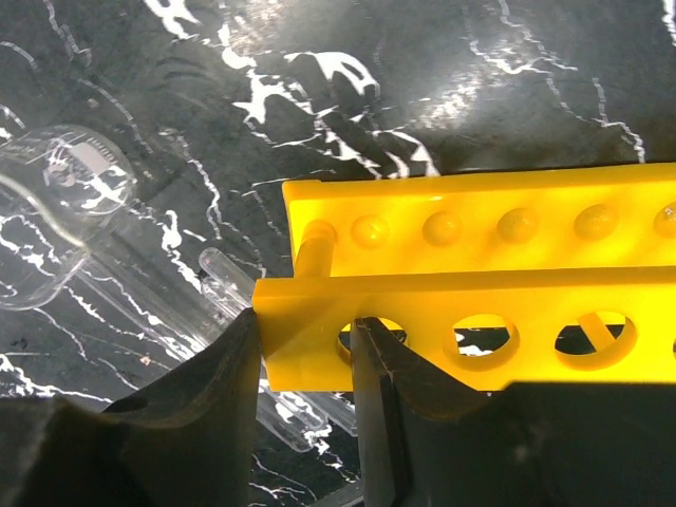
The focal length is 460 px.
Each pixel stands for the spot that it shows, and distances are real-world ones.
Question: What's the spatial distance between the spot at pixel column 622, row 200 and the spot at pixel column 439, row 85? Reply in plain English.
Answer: The segment joining the spot at pixel column 622, row 200 and the spot at pixel column 439, row 85 has a length of 0.081 m.

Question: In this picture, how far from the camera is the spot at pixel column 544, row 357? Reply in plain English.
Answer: The depth of the spot at pixel column 544, row 357 is 0.138 m.

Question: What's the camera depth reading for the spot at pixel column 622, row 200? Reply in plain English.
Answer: In camera coordinates, the spot at pixel column 622, row 200 has a depth of 0.169 m.

